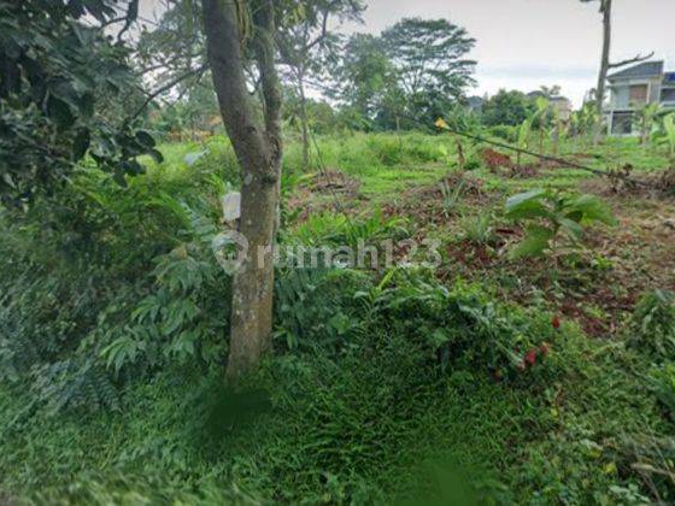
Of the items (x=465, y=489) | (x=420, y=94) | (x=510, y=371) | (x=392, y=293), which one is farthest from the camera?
(x=420, y=94)

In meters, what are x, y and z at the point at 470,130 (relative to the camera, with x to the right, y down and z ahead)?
(2.47, -2.27, 9.10)

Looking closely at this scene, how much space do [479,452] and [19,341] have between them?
2.75 metres

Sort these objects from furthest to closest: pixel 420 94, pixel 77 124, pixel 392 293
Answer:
pixel 420 94, pixel 392 293, pixel 77 124

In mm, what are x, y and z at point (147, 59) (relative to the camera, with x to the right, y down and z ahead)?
(-1024, -1043, 2604)

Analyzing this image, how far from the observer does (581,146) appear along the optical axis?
29.2ft

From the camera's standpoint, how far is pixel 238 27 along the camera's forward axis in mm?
2038

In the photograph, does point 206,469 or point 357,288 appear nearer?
point 206,469

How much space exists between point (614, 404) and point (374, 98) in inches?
89.9

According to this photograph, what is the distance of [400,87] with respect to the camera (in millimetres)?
3927

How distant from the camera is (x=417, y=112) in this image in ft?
16.9

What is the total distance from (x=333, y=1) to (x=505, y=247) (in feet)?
7.10

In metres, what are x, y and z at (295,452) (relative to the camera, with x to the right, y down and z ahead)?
(-0.18, 0.88, 2.15)

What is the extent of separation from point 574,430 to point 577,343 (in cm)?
63

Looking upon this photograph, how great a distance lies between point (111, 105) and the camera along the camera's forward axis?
247 centimetres

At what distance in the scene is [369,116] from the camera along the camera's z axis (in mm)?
3788

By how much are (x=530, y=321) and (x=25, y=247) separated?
318 centimetres

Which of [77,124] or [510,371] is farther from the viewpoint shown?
[510,371]

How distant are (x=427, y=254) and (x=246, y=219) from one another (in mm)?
1800

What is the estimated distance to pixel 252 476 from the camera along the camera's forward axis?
2082 millimetres

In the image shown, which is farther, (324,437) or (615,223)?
(615,223)

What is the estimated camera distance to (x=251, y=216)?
2.31m

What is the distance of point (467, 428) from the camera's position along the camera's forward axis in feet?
7.05
